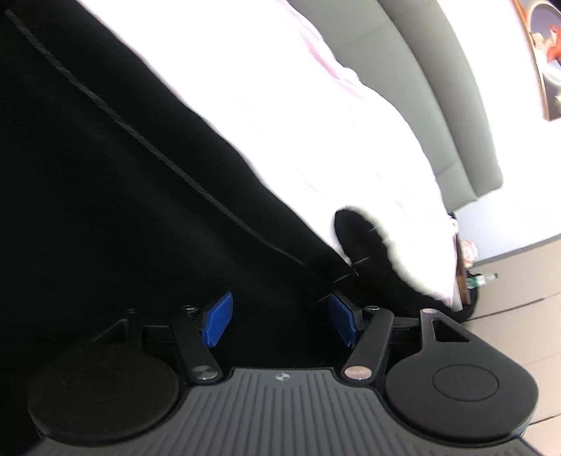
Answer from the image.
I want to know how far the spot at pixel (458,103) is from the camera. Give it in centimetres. about 76.0 cm
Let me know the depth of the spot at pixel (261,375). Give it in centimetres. about 6.1 cm
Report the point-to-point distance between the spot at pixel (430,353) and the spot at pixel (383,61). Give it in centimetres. about 94.3 cm
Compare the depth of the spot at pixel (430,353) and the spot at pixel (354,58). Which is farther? the spot at pixel (354,58)
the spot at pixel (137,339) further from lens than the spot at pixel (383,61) no
